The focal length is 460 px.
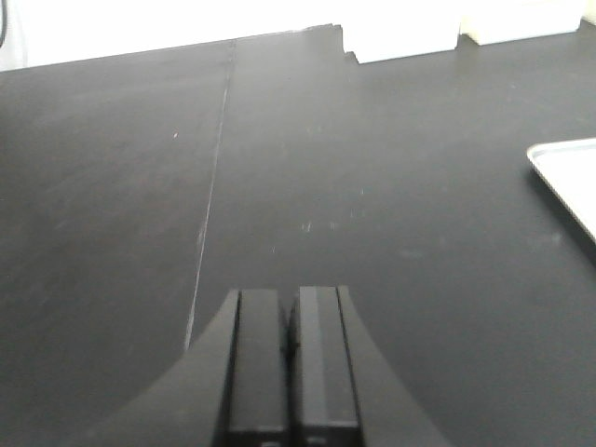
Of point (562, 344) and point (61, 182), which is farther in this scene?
point (61, 182)

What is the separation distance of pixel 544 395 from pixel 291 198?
0.735 ft

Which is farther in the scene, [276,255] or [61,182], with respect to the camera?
[61,182]

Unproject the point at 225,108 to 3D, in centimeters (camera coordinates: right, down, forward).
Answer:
(-7.8, -11.7, 55.8)

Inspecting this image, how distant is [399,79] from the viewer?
554 mm

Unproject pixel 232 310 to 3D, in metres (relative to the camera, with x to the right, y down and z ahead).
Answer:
(-0.013, 0.024, 0.104)

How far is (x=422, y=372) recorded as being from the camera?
0.813 ft

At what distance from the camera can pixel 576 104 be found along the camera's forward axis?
450 mm

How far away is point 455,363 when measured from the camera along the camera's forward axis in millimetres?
249

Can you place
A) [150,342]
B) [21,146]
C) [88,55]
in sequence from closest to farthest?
[150,342] → [21,146] → [88,55]

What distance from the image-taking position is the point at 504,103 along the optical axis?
470mm

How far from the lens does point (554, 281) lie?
28.4cm

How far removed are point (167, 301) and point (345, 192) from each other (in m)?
0.167

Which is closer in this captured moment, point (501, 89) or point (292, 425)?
point (292, 425)

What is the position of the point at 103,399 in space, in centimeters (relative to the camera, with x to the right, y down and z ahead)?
(-10.5, 11.0, 25.9)

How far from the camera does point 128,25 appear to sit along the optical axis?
0.770 metres

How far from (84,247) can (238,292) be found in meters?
0.301

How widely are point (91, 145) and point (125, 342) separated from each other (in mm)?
302

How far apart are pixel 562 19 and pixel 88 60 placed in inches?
28.26

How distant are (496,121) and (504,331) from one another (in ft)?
0.818

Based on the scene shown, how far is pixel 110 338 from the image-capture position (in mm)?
292

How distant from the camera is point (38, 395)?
0.871ft

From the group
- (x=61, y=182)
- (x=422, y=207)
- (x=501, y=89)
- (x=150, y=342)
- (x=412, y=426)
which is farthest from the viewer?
(x=501, y=89)
